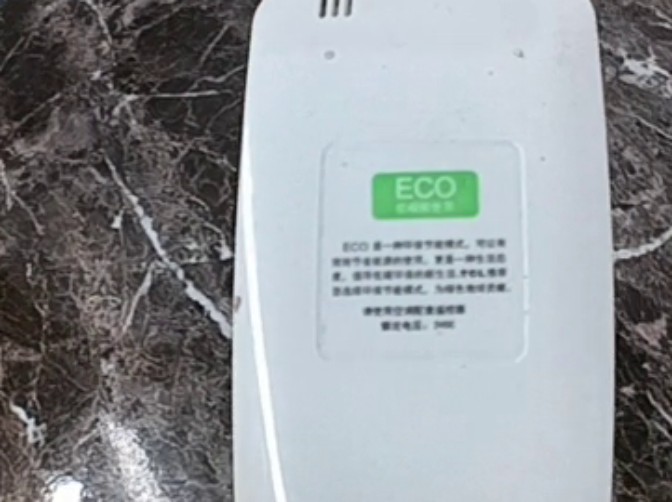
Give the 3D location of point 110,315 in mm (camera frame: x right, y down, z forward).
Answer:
(-115, 32, 311)

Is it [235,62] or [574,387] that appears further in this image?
[235,62]

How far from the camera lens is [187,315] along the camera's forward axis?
30.2 cm

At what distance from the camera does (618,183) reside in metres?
0.285

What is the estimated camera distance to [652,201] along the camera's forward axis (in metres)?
0.277

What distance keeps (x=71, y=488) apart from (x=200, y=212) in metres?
0.152

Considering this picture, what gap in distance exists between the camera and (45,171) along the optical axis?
36.7 cm

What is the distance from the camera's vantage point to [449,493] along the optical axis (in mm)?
79

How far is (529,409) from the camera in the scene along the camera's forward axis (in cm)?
8.0

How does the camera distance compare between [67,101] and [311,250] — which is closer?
[311,250]

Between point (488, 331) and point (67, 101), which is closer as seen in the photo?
point (488, 331)

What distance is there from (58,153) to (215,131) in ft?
0.354

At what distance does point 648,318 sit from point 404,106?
21.3 centimetres

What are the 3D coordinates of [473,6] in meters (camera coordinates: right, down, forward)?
(0.020, -0.037, 0.091)

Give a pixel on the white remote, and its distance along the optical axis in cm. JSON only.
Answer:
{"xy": [423, 285], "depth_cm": 8.4}

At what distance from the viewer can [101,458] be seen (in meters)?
0.278

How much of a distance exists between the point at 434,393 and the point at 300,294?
2.2 centimetres

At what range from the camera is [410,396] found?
0.082 m
